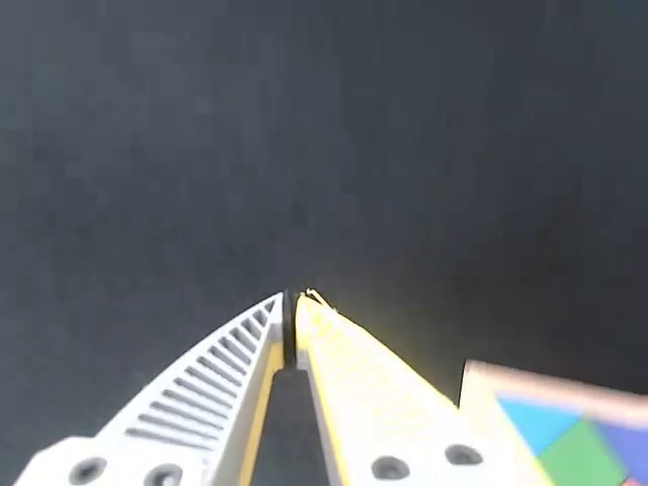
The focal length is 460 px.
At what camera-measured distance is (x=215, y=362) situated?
0.098 m

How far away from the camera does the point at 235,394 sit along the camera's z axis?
91mm

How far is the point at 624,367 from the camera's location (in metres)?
0.245

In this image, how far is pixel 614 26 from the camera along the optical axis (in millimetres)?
281

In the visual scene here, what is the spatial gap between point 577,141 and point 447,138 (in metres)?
0.076

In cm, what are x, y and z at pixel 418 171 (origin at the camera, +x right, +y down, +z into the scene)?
(6.0, -3.8, 26.3)

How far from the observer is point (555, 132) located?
0.881 feet

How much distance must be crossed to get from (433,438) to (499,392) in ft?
0.610

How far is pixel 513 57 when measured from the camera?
276 millimetres

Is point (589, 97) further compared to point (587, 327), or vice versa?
point (589, 97)

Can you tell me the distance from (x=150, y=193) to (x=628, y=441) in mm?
285

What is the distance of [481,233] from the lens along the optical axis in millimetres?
257

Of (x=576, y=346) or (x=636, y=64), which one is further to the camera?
(x=636, y=64)

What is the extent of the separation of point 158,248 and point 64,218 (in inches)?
2.16

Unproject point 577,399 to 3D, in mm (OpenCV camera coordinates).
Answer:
(138, 84, 240)

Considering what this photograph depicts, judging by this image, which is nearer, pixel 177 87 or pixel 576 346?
pixel 576 346

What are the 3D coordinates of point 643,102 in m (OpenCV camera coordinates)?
(0.196, -0.080, 0.273)

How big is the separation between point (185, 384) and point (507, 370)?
0.662 ft

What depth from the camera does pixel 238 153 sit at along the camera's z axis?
0.863 feet

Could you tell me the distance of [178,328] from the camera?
24.4 cm

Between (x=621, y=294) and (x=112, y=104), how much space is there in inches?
11.96
